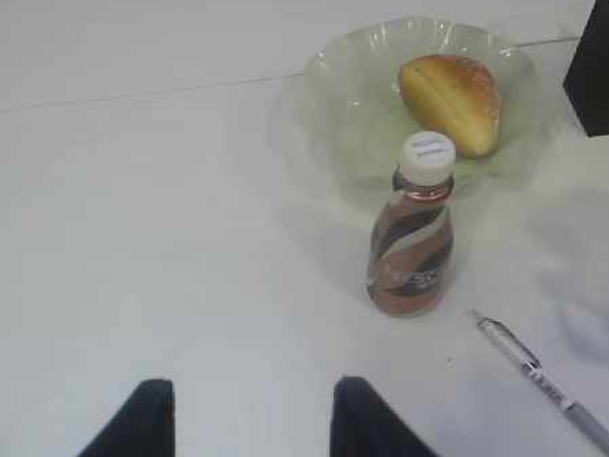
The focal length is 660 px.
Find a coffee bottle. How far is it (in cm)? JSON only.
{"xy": [411, 237], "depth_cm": 44.1}
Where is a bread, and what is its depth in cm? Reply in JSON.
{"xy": [450, 95], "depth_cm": 57.5}
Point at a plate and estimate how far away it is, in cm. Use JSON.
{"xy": [354, 120], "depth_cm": 63.6}
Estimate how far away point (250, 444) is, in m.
0.474
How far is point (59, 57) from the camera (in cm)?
74.6
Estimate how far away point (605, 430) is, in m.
0.448
